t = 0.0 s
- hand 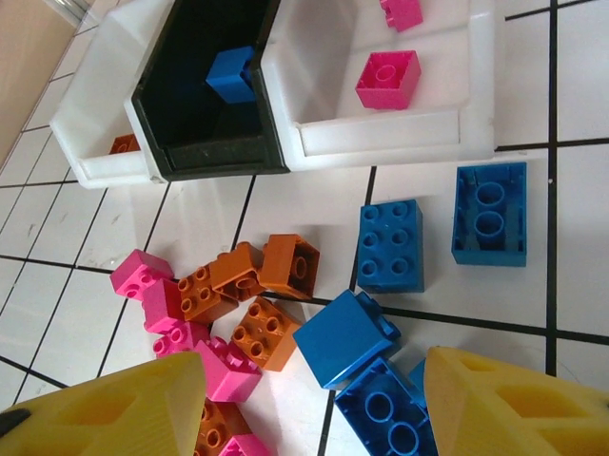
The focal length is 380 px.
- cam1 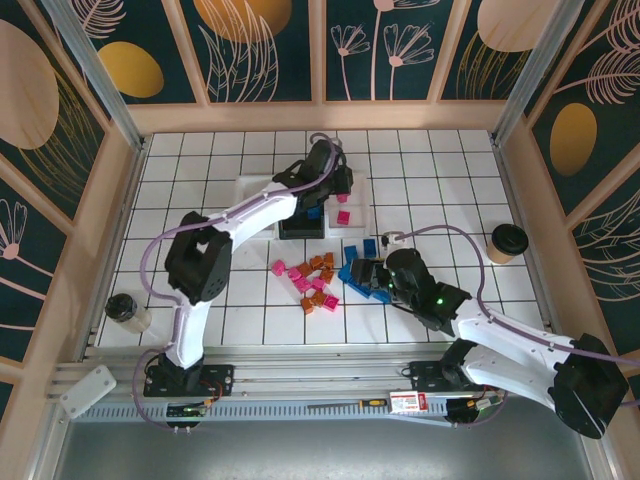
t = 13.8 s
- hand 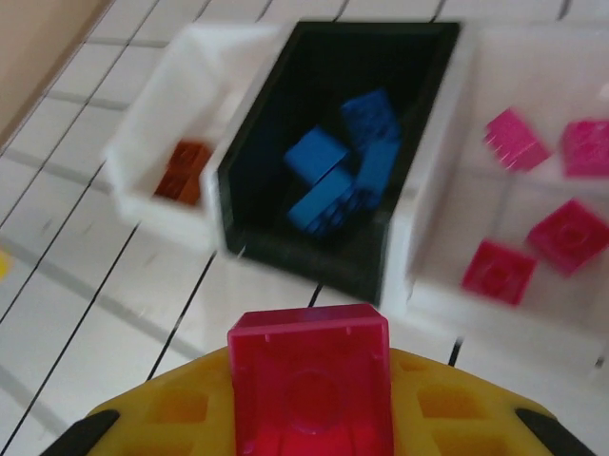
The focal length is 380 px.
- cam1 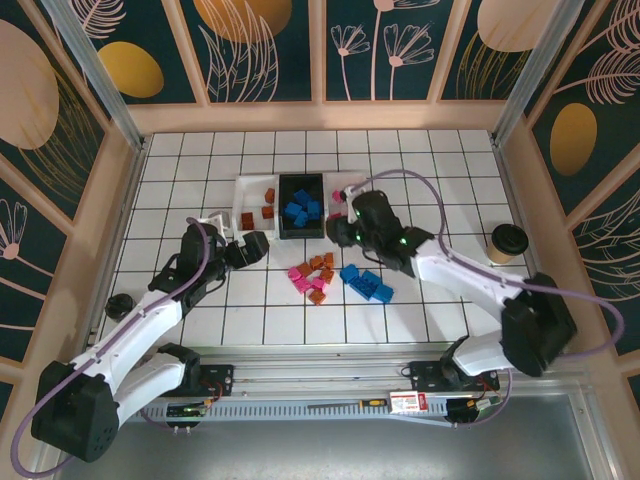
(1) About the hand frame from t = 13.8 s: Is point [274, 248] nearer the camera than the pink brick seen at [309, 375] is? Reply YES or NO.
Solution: NO.
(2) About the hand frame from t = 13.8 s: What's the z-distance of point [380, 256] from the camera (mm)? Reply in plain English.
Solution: Relative to the camera, point [380, 256] sits at a depth of 205 mm.
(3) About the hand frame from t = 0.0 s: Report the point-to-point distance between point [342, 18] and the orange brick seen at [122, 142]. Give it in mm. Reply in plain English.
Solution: Straight-line distance, point [342, 18] to the orange brick seen at [122, 142]: 244 mm.
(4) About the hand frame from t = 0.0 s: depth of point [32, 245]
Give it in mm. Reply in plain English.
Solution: Looking through the camera, point [32, 245] is about 431 mm away.
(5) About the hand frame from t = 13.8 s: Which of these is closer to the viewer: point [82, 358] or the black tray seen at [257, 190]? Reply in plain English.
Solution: When point [82, 358] and the black tray seen at [257, 190] are compared by distance to the camera, the closer is the black tray seen at [257, 190].
